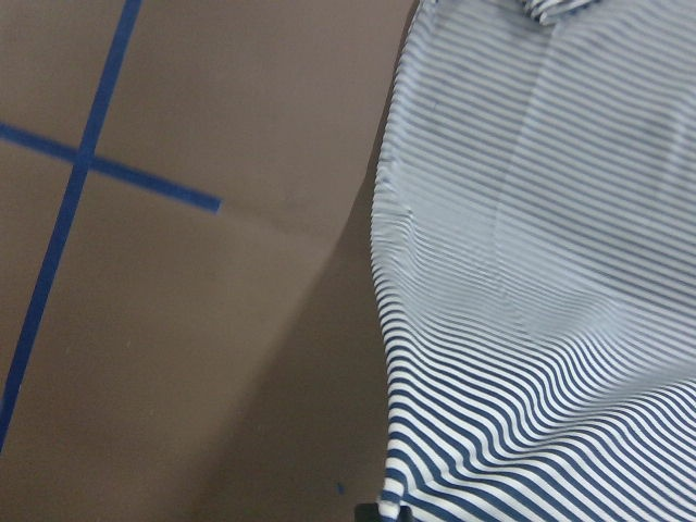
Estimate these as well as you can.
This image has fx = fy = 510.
The camera is separated from the spot at pixel (x=272, y=385) by 33.1 centimetres.
Seen from the camera, the spot at pixel (x=222, y=228) lies at a depth of 32.6 centimetres.
The distance between the lens and the spot at pixel (x=120, y=283) is 32.7 centimetres.
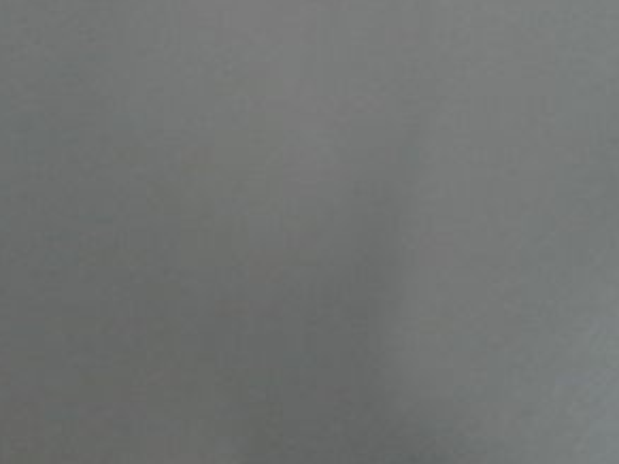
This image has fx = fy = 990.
The camera is separated from the spot at pixel (x=1, y=243) by 25.8 centimetres.
Seen from the camera, the spot at pixel (x=230, y=454) lies at a depth of 24.4 centimetres.
The distance between the lens and the spot at pixel (x=279, y=56) is 28.2 centimetres.
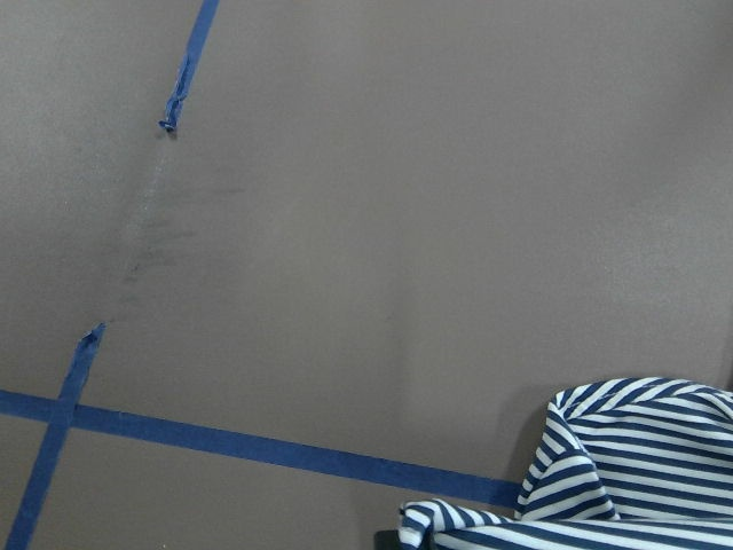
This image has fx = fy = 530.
The camera is separated from the spot at pixel (x=97, y=157) by 28.2 centimetres.
Seen from the camera, the spot at pixel (x=402, y=431) lies at a depth of 22.8 centimetres.
The distance between the lens and the spot at pixel (x=254, y=336) is 24.5 centimetres.
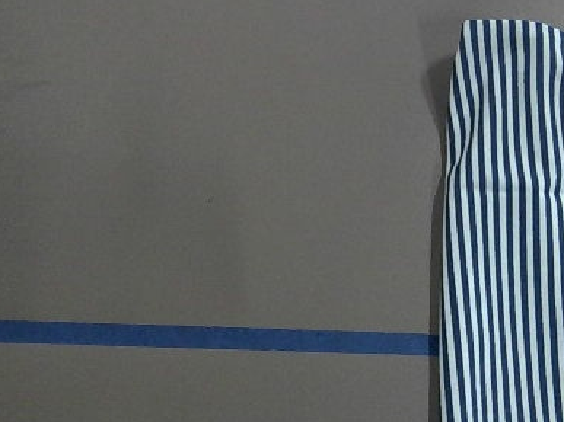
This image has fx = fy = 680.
The camera is separated from the spot at pixel (x=445, y=149) by 34.0 centimetres.
Seen from the camera, the spot at pixel (x=158, y=287) lies at a depth of 32.0 centimetres.
The distance between the lens and the spot at pixel (x=365, y=50) is 35.3 centimetres.
